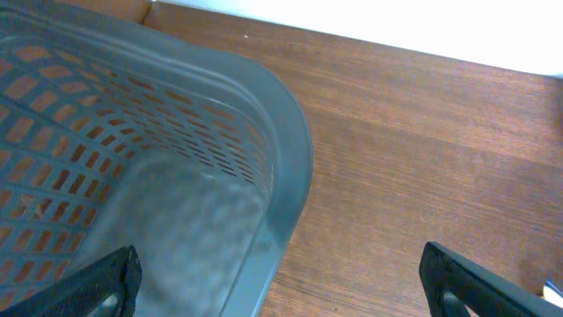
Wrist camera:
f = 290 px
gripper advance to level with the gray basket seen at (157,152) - 312 mm
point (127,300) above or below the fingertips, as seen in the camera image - below
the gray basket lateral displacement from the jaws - 186 mm to the left
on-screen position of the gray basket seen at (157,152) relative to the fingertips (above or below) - above
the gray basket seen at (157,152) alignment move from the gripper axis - 186 mm to the left and 105 mm down
